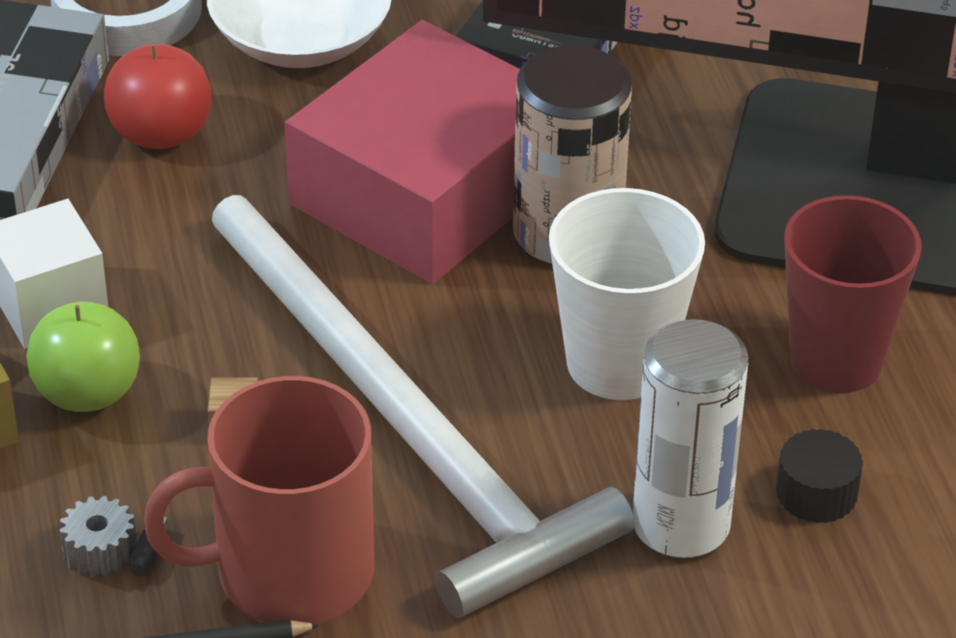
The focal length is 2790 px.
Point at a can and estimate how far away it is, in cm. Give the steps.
Location: (688, 437)
Edge pixels: (639, 434), (738, 443)
Apparent span = √((738 - 639)² + (443 - 434)²) = 99 px
Physical span ≈ 5.2 cm
Distance = focal length · physical span / apparent span = 2790 · 5.2 / 99 = 146.5 cm
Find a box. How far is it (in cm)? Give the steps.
Location: (411, 151)
Edge pixels: (357, 242), (469, 43)
Apparent span = √((469 - 357)² + (242 - 43)²) = 228 px
Physical span ≈ 14.4 cm
Distance = focal length · physical span / apparent span = 2790 · 14.4 / 228 = 176.2 cm
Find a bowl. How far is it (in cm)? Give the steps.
Location: (298, 28)
Edge pixels: (223, 33), (373, 33)
Apparent span = 373 - 223 = 150 px
Physical span ≈ 9.4 cm
Distance = focal length · physical span / apparent span = 2790 · 9.4 / 150 = 174.8 cm
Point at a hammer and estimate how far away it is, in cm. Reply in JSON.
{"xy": [429, 433], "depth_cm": 152.8}
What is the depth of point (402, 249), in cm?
164.8
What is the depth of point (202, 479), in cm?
141.7
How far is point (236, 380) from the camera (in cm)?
155.3
